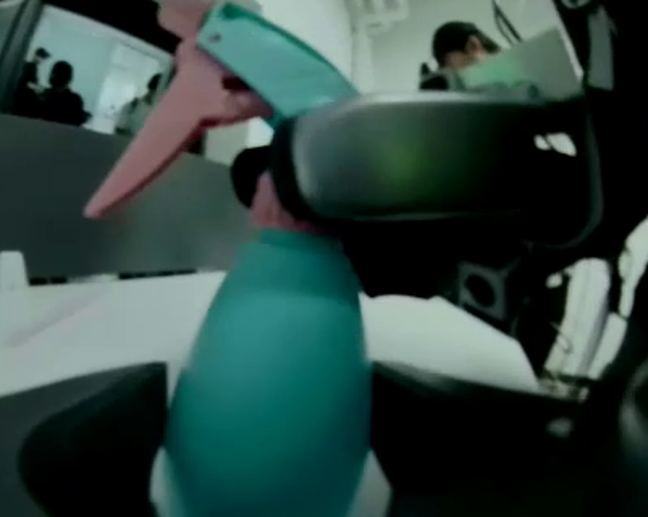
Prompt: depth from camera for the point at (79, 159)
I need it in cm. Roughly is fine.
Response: 23 centimeters

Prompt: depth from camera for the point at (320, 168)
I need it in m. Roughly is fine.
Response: 0.05 meters

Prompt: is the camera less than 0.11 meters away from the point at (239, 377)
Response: Yes

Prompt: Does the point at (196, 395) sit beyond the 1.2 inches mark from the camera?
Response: Yes

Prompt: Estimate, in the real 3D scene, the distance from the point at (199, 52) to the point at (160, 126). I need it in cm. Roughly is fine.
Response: 3 centimeters

